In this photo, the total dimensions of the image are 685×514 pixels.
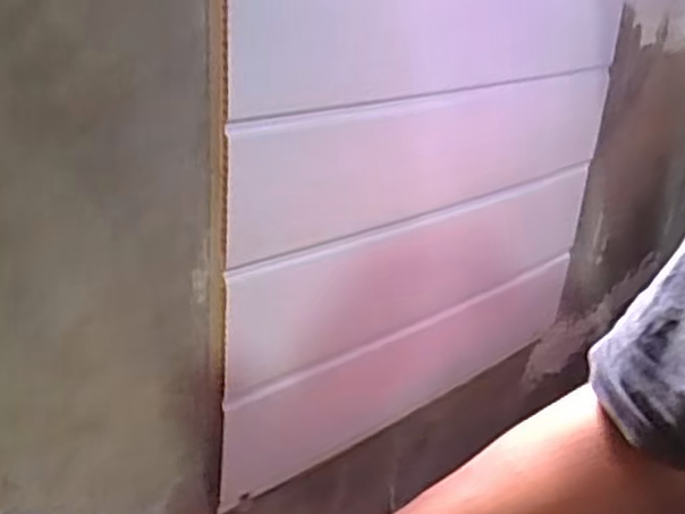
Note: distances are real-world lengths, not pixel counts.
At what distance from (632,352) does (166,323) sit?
0.285 m

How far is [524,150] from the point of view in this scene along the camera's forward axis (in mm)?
744

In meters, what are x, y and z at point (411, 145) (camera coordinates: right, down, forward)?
(0.053, -0.085, 0.623)

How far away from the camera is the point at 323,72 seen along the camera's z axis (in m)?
0.530

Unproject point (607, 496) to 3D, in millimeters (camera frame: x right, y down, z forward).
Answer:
(148, 134, 443)

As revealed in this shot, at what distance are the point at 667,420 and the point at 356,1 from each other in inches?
12.42

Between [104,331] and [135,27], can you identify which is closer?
[135,27]

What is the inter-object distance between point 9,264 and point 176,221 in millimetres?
102

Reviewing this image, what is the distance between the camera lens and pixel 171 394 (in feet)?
1.790

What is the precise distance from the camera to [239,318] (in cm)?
56.3

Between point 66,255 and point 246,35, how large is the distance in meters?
0.165

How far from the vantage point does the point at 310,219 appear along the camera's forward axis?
1.886ft

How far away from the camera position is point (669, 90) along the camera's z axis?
38.20 inches

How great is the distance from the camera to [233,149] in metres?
0.509

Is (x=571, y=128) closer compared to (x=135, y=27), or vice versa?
(x=135, y=27)

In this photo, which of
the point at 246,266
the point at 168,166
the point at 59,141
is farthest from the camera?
the point at 246,266

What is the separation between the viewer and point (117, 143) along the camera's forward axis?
0.456 m

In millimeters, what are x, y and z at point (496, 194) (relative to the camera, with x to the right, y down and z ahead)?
(140, -56, 735)

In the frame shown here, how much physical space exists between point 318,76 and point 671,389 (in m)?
0.289

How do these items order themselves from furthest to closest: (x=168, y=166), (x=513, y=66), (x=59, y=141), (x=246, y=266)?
(x=513, y=66), (x=246, y=266), (x=168, y=166), (x=59, y=141)

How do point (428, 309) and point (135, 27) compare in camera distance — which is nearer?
point (135, 27)

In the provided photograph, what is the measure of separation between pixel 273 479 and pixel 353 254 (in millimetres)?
193

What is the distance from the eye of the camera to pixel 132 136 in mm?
461
